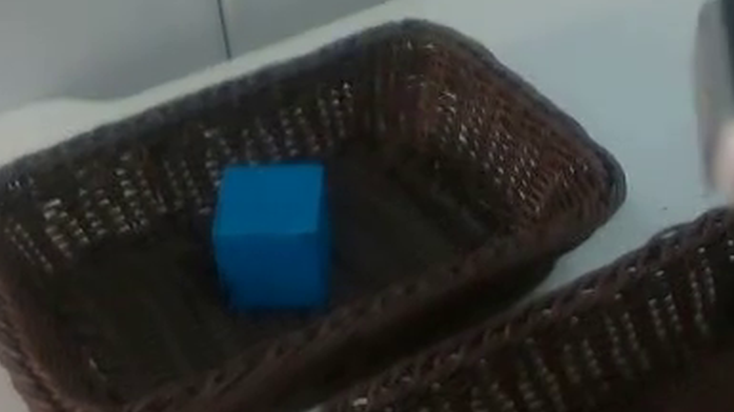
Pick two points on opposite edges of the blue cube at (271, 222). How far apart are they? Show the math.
Actual size ≈ 7.0 cm
Edge pixels: (271, 164), (271, 308)
Size in pixels = 308 - 164 = 144 px
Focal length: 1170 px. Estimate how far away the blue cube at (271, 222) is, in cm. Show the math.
Depth = focal length × actual size / size in pixels = 1170 × 7.0 / 144 = 56.9 cm
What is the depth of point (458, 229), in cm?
60.9
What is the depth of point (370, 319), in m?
0.496
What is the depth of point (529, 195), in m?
0.601
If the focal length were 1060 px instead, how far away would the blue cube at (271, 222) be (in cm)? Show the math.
Depth = focal length × actual size / size in pixels = 1060 × 7.0 / 144 = 51.5 cm
